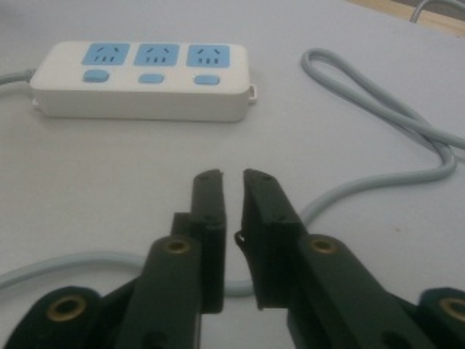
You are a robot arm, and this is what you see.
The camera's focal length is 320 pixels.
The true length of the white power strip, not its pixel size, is 163mm.
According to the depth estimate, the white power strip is 235mm from the camera.
